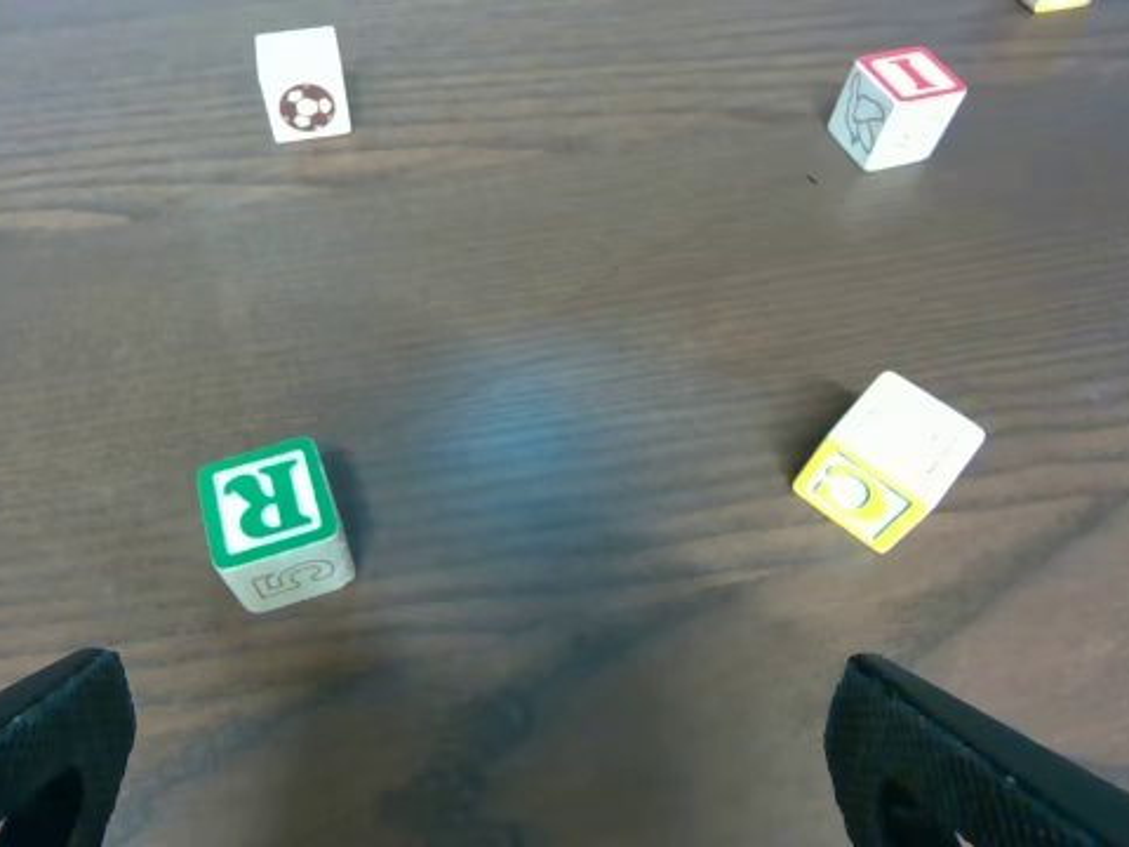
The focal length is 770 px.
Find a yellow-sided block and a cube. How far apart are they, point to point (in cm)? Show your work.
Yellow-sided block: at (869, 504), depth ≈ 19.8 cm
Cube: at (904, 90), depth ≈ 27.0 cm
Offset in the image plane ≈ 14.9 cm
Depth offset = 27.0 − 19.8 = 7.2 cm
Distance = √(offset in the image plane² + depth offset²) = √(14.9² + 7.2²) = 16.5 cm
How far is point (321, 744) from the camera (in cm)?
18.3
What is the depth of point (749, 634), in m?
0.196
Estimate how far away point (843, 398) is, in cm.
23.5
